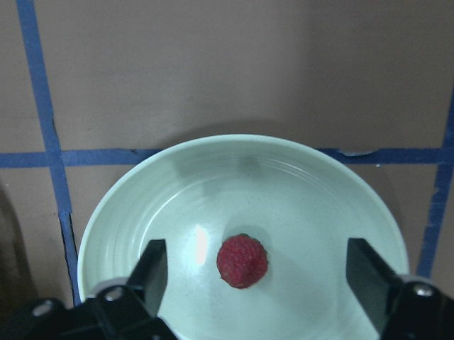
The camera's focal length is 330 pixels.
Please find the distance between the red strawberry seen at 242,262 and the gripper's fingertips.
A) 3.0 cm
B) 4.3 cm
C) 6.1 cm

B

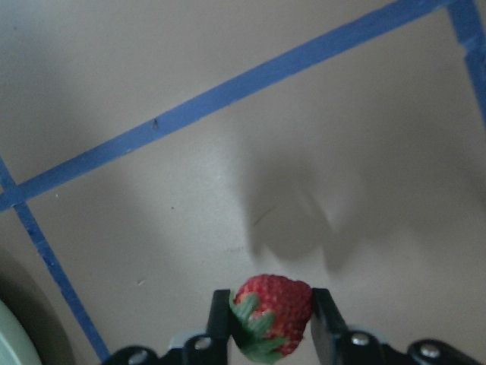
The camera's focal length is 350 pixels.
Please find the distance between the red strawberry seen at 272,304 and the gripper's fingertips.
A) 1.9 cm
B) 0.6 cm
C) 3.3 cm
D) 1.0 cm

C

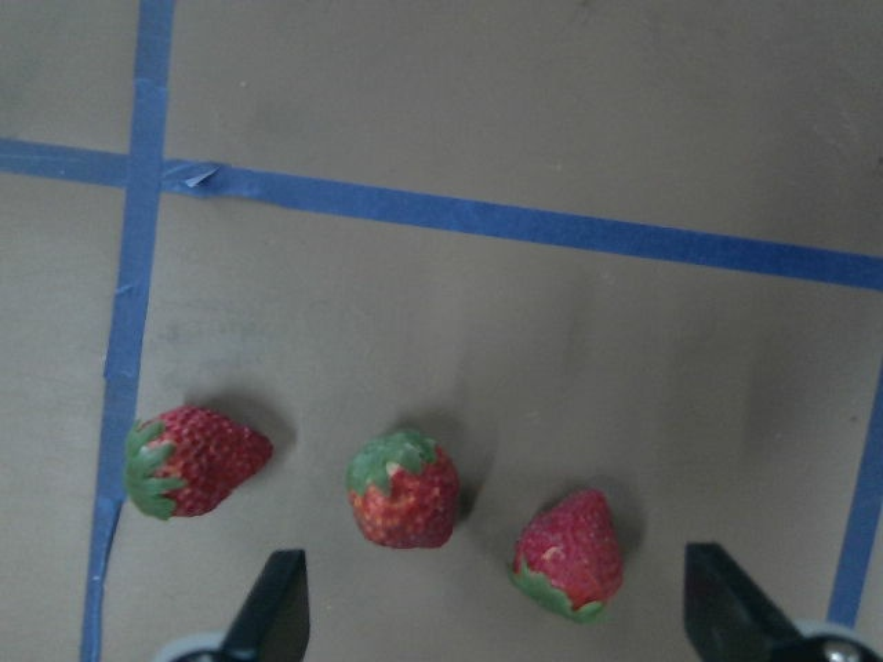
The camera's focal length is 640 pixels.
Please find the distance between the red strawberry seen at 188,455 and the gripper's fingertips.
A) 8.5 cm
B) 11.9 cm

A

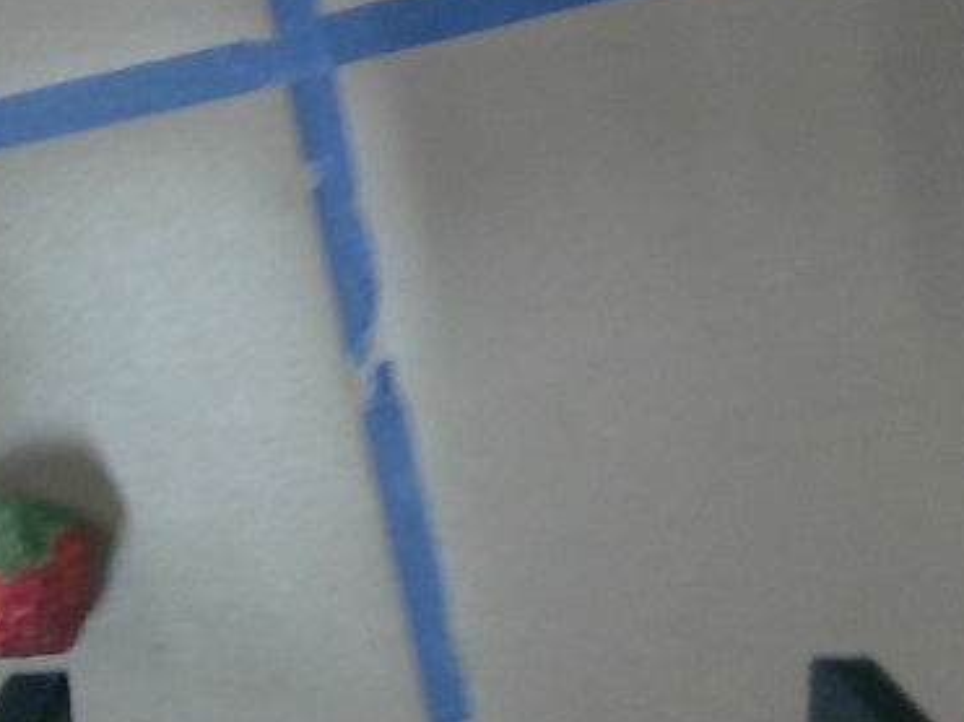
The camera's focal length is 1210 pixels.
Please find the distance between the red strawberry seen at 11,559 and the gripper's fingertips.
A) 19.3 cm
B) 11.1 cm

B

